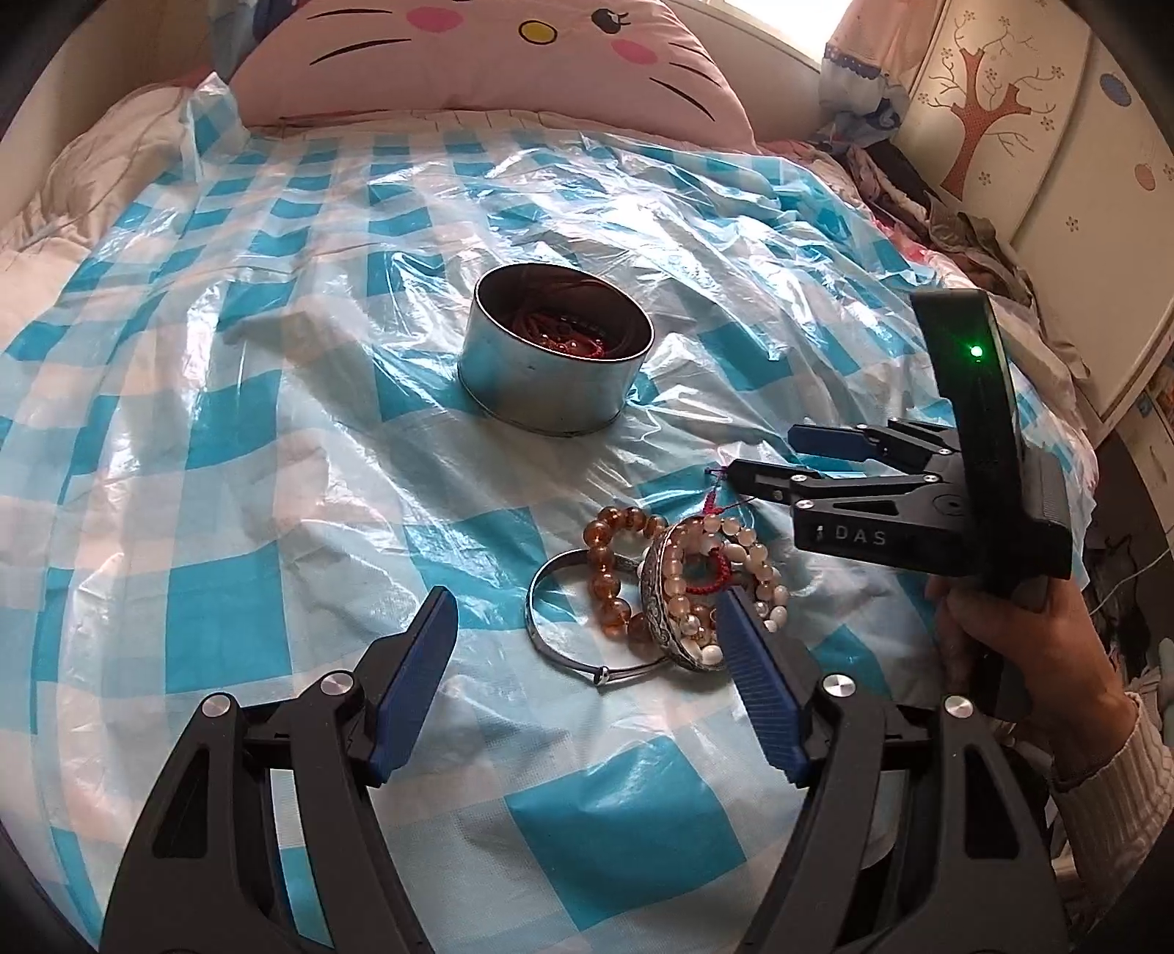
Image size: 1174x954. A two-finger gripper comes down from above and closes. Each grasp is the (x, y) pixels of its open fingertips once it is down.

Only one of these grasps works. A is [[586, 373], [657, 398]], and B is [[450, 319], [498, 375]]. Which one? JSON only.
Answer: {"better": "A", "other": "finger_hits_object"}

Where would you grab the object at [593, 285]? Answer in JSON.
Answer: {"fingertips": [[438, 321], [530, 333]]}

